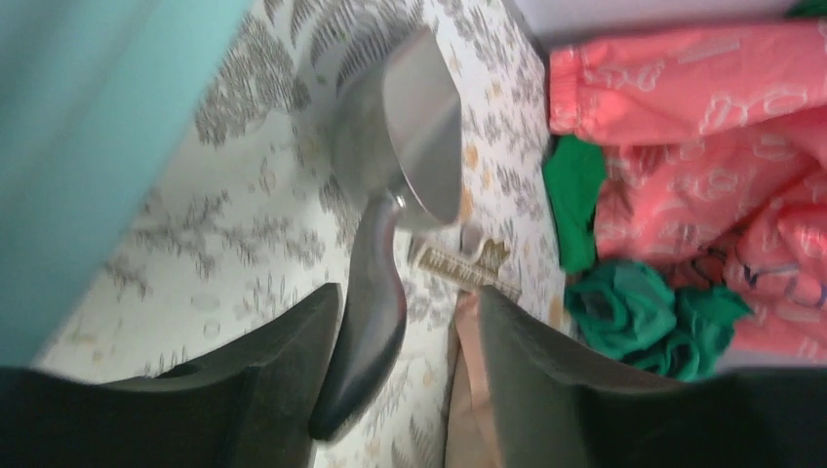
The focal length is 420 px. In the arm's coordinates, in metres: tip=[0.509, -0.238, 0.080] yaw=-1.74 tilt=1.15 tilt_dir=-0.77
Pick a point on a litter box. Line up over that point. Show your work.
Litter box: pixel (78, 127)
Going straight down, the gripper lands at: (287, 276)
Offset right in the picture ~ -0.101 m
Offset up in the picture ~ 0.034 m
Picture right, in the arm's axes = (cos(yaw), sin(yaw)) = (cos(-1.74), sin(-1.74)) = (-0.168, -0.986)
Picture up, in the arm's axes = (-sin(yaw), cos(yaw)) = (0.986, -0.168)
Move = offset right * picture right + offset up * picture up = -0.101 * (-0.168, -0.986) + 0.034 * (0.986, -0.168) = (0.050, 0.094) m
Goal = tip + move = (0.509, -0.238) + (0.050, 0.094) = (0.559, -0.144) m
Length of the move = sqrt(0.050**2 + 0.094**2) = 0.106 m
Lined up before moving (within 0.02 m)? 0.106 >= 0.02, so no
